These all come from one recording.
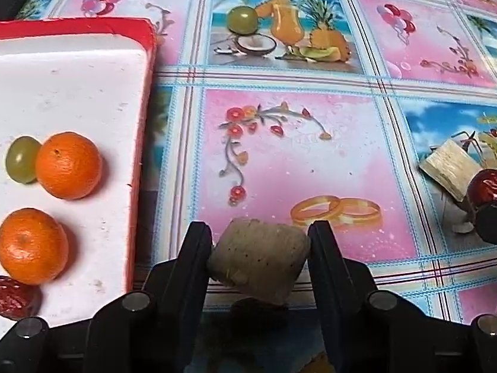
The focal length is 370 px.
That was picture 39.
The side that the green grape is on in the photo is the left.
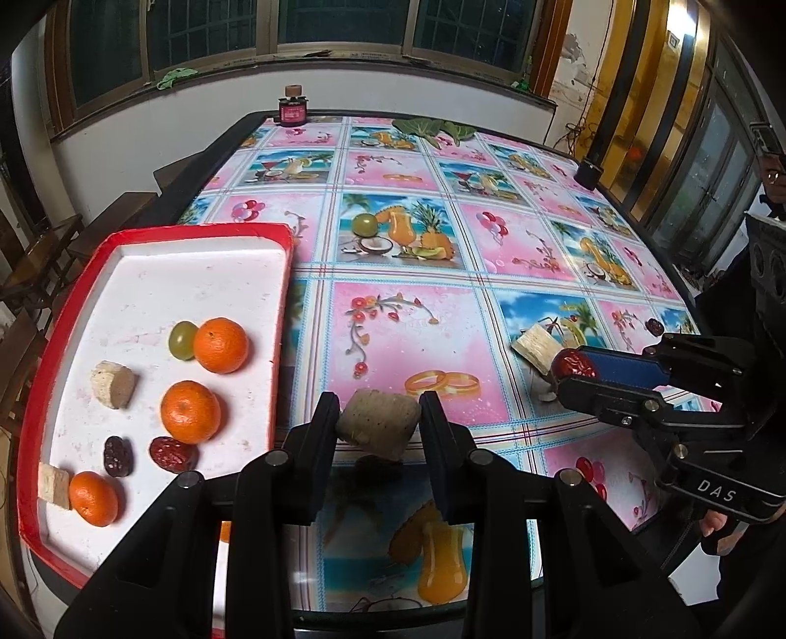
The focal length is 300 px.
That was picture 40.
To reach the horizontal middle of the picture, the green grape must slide right.
